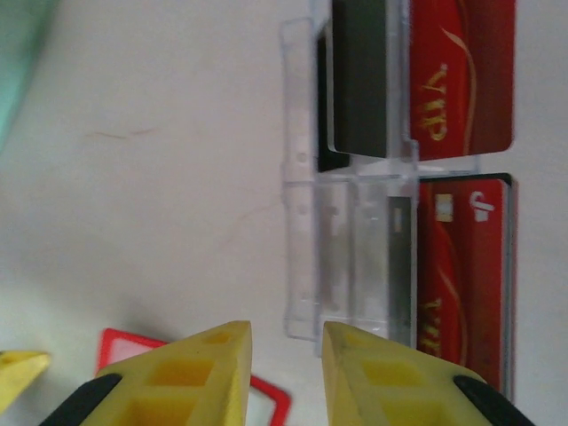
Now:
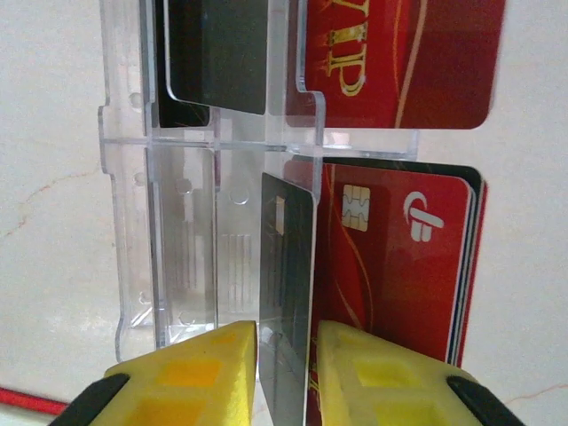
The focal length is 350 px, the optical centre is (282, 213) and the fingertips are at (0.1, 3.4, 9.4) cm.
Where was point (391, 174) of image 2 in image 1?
[462, 183]
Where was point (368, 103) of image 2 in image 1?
[448, 143]
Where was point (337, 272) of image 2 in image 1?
[436, 252]
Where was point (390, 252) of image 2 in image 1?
[466, 232]
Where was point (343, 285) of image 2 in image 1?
[440, 262]
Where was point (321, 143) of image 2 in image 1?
[417, 170]
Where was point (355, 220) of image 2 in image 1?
[444, 216]
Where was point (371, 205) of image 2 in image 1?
[453, 204]
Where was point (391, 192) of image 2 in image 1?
[463, 194]
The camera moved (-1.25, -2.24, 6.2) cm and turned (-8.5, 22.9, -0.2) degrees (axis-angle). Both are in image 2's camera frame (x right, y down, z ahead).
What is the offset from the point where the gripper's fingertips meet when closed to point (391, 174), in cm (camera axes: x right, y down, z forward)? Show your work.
In image 1: (462, 183)
Lens distortion: small
With the camera's turn undone = (462, 183) rotated by (8.5, -22.9, 0.2) degrees = (310, 136)
Shift in x = 310 - 391 = -81 px
Pixels from centre = 310 - 282 = 28 px
Depth = (focal length * move right - pixels from centre * move ahead) / shift = (350 * (-1.25) - 28 * 6.2) / (-81) = (-437.5 - 173.6) / (-81) = -611.1 / (-81) = 7.5 cm
Right of the camera = (x - centre x) * depth / focal length = (391 - 282) * 7.5 / 350 = 2.3 cm
Down from the camera = (y - centre y) * depth / focal length = (174 - 213) * 7.5 / 350 = -0.8 cm
Offset = (right, down, depth) - fingertips = (2.3, -0.8, 7.5) - (0.1, 3.4, 9.4) = (2.2, -4.2, -1.9) cm
Between the fingers? no
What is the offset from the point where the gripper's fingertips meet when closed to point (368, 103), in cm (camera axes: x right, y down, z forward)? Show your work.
In image 1: (448, 143)
Lens distortion: small
With the camera's turn undone = (448, 143) rotated by (8.5, -22.9, 0.2) degrees = (300, 97)
Shift in x = 300 - 368 = -68 px
Pixels from centre = 300 - 282 = 18 px
Depth = (focal length * move right - pixels from centre * move ahead) / shift = (350 * (-1.25) - 18 * 6.2) / (-68) = (-437.5 - 111.6) / (-68) = -549.1 / (-68) = 8.1 cm
Right of the camera = (x - centre x) * depth / focal length = (368 - 282) * 8.1 / 350 = 2.0 cm
Down from the camera = (y - centre y) * depth / focal length = (103 - 213) * 8.1 / 350 = -2.5 cm
Offset = (right, down, depth) - fingertips = (2.0, -2.5, 8.1) - (0.1, 3.4, 9.4) = (1.9, -5.9, -1.3) cm
Between the fingers? no
